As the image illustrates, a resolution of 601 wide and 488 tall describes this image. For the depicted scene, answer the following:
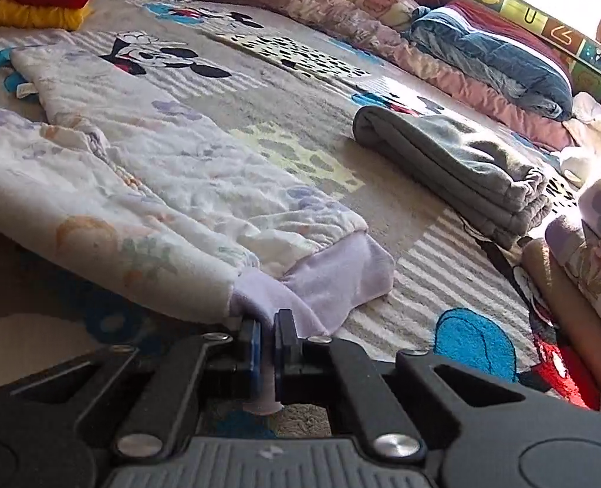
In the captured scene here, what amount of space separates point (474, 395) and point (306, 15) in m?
1.427

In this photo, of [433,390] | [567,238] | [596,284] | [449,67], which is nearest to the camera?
[433,390]

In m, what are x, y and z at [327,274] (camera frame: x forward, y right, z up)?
(0.249, 0.016, -0.018)

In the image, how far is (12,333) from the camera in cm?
17.7

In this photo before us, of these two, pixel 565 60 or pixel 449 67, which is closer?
pixel 449 67

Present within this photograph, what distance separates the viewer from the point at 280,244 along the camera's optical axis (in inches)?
9.49

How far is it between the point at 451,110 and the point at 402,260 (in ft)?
2.396

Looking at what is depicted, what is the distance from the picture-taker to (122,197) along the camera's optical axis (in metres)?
0.203

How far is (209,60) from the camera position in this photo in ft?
2.035

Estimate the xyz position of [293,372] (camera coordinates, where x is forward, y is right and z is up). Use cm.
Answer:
(9.8, -0.1, -3.0)

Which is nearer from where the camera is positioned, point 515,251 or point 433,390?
point 433,390

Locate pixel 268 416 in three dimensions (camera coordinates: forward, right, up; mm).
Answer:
(195, -14, -82)

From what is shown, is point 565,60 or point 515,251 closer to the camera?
point 515,251

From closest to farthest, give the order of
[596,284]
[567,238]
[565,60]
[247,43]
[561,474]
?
[561,474] < [596,284] < [567,238] < [247,43] < [565,60]

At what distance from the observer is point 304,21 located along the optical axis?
1.287 m

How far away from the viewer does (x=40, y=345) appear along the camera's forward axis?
0.180 meters

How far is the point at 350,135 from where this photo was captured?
527 mm

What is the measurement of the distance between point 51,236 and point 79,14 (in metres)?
0.601

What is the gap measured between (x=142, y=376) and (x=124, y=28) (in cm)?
74.9

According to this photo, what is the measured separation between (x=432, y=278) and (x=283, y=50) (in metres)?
0.703

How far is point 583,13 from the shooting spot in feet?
4.020

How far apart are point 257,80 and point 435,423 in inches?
23.57

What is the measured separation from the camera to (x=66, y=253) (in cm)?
14.9
